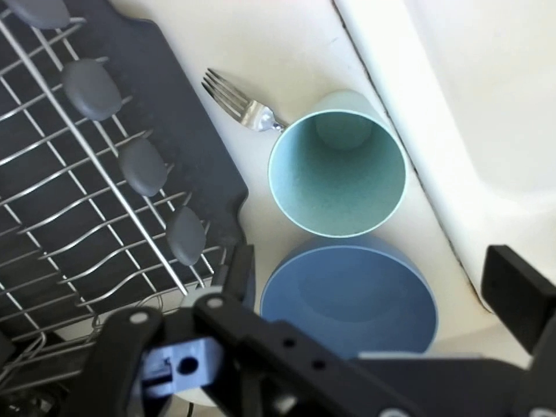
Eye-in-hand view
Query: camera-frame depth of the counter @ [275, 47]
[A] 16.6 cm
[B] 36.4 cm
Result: B
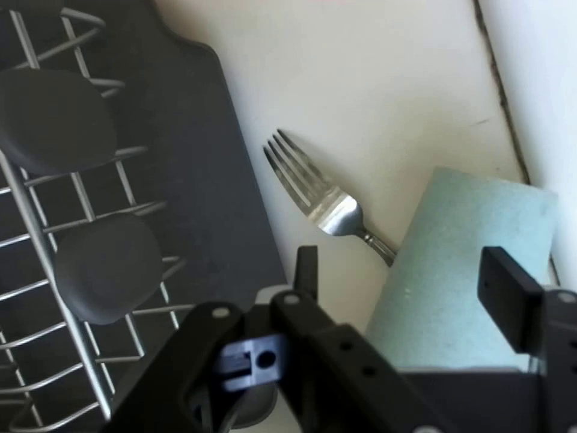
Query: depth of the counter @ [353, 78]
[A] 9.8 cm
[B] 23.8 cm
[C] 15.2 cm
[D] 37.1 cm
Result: B
